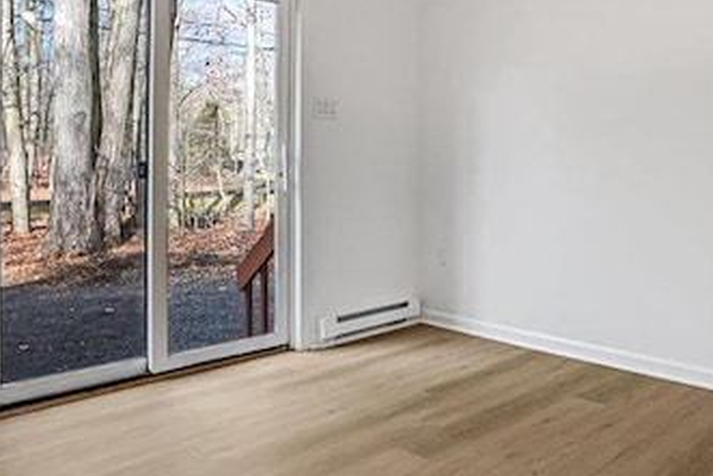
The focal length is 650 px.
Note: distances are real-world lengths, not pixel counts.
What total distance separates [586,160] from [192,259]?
2.23 meters

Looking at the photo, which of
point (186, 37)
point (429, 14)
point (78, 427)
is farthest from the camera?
point (429, 14)

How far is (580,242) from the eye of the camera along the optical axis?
11.9 feet

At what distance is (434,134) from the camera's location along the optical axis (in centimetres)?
445

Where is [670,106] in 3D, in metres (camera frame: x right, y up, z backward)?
(1.62, 0.67, -3.15)

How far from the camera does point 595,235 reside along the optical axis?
355 cm

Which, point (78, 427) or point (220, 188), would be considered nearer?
point (78, 427)

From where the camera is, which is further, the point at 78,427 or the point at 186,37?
the point at 186,37

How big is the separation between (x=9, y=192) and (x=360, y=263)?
1987 millimetres

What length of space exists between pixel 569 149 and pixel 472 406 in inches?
61.6

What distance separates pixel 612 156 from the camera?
342 cm

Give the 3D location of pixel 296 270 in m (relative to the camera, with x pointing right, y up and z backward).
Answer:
(-0.34, -0.18, -3.96)

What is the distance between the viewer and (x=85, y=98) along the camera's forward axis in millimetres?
3247

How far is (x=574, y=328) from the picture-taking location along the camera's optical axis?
12.1 ft

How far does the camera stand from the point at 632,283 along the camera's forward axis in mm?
3401

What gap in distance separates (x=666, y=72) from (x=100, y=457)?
3072mm

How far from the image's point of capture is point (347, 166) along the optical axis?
414 cm

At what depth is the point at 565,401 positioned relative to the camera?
3.04 m

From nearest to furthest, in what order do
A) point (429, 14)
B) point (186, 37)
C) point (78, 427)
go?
point (78, 427) → point (186, 37) → point (429, 14)

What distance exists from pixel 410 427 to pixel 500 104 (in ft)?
6.97

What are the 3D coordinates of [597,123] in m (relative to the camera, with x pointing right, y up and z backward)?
(1.35, 0.64, -3.48)

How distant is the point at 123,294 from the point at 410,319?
191cm
